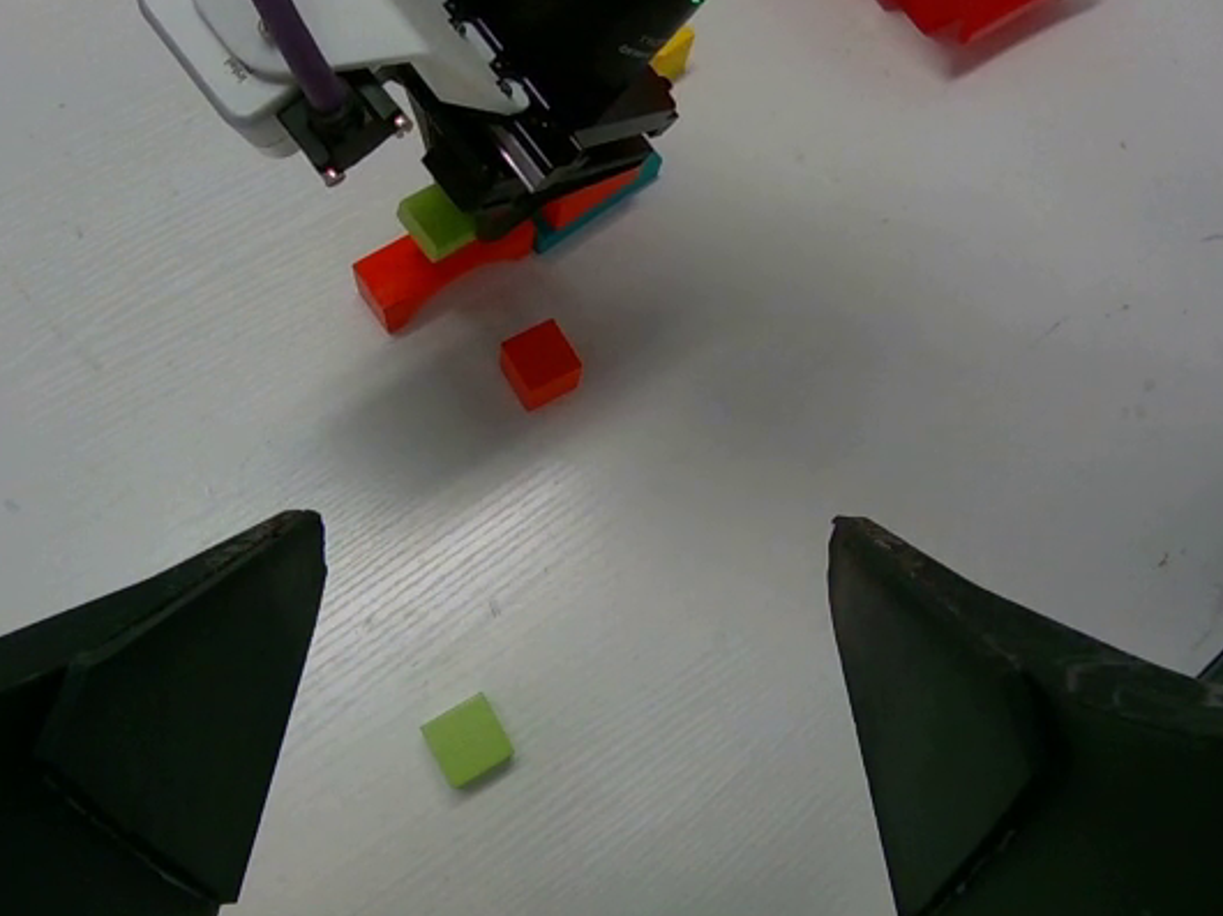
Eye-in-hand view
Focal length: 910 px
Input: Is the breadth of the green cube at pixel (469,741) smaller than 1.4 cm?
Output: no
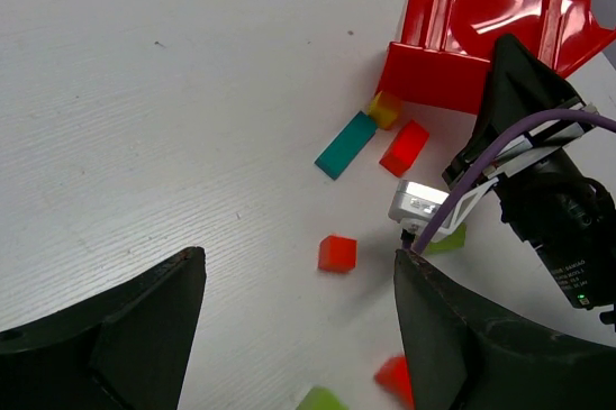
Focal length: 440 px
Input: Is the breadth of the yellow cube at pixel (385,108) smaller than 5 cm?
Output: yes
